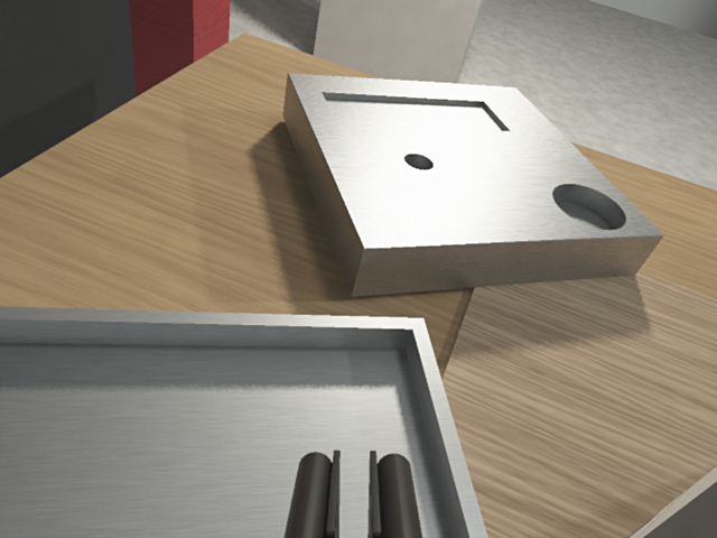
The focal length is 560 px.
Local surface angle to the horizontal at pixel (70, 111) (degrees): 90°
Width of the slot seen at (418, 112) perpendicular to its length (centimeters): 4.1 centimetres
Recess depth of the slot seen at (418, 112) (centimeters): 0.4 centimetres
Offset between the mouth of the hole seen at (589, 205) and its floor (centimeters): 1.2 centimetres
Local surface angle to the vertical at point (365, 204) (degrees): 90°
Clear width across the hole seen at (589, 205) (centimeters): 4.2 centimetres
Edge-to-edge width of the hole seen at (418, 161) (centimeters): 1.7 centimetres
